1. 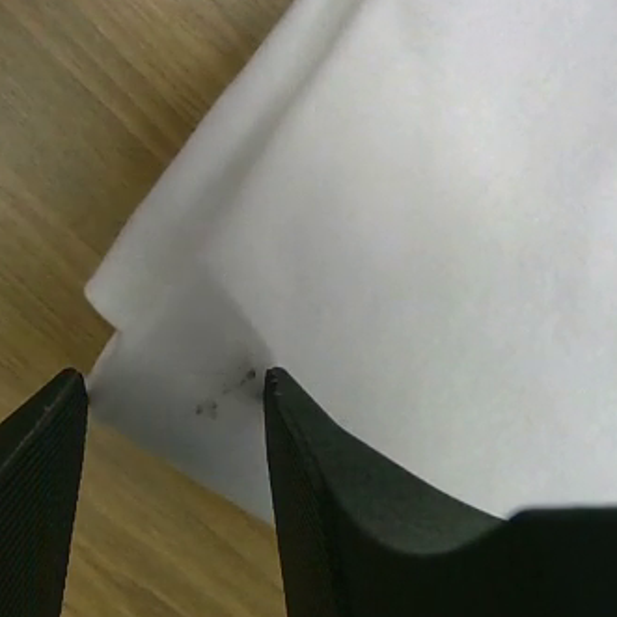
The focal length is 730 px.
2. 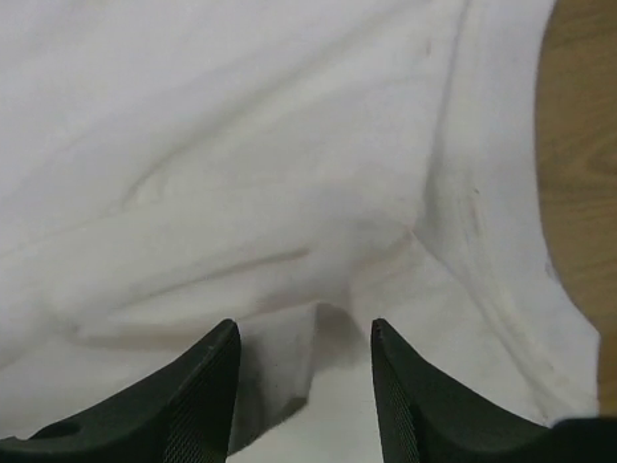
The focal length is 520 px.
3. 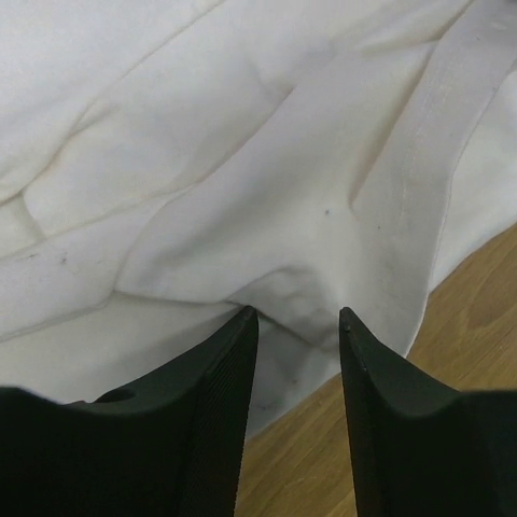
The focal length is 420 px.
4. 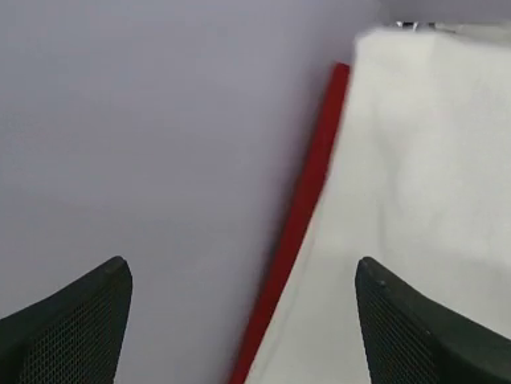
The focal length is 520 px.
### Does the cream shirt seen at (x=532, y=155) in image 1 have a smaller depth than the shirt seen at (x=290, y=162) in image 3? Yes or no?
No.

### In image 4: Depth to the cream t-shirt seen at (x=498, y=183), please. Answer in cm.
22.5 cm.

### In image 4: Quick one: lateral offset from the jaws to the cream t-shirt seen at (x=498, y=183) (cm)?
Right by 10.9 cm.

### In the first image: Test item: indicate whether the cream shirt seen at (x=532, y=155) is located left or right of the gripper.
Right.

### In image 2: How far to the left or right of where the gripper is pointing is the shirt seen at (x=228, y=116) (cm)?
Left by 2.7 cm.

